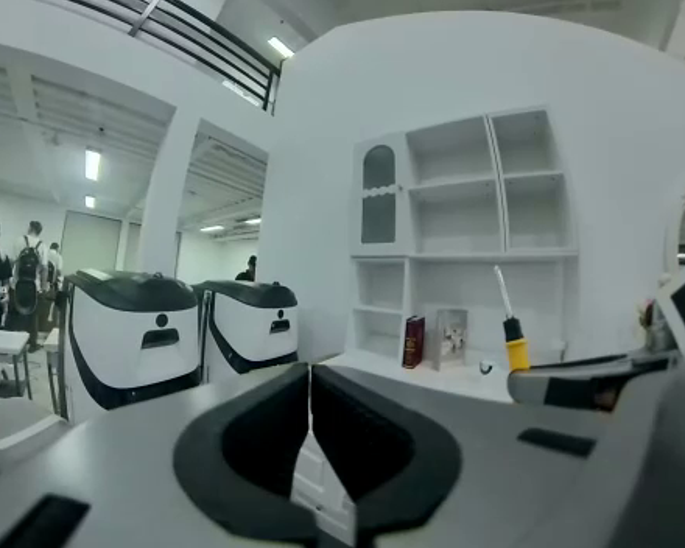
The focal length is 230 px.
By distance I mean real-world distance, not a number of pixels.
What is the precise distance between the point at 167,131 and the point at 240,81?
1.154 m

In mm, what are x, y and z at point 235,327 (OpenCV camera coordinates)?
(-551, 293, 1148)

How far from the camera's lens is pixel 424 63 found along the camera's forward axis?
1.218m

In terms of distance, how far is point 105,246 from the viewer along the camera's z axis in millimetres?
3882

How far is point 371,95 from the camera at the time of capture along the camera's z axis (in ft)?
4.739

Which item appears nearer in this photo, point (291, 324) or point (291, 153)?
point (291, 324)

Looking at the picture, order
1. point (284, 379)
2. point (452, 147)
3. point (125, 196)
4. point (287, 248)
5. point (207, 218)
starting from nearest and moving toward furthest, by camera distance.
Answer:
point (284, 379) < point (452, 147) < point (287, 248) < point (125, 196) < point (207, 218)

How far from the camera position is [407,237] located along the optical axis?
1.057 m

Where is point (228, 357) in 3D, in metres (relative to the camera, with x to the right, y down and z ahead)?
(-0.590, 0.454, 1.129)

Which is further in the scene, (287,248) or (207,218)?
(207,218)

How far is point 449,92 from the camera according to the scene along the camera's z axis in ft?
3.759

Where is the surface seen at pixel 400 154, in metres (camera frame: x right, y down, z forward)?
(0.303, -0.583, 1.077)

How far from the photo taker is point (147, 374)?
687 millimetres

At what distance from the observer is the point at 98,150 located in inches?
58.50

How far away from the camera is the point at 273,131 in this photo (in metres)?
2.051

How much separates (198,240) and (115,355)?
562.1 centimetres

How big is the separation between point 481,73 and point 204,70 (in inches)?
93.21

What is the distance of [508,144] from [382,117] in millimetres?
818

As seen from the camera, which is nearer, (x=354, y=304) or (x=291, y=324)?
(x=354, y=304)

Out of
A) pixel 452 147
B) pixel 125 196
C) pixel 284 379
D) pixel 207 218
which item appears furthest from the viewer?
pixel 207 218

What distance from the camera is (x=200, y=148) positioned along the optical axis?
1961 mm

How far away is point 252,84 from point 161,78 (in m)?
1.212

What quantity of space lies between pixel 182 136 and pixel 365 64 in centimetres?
156.2
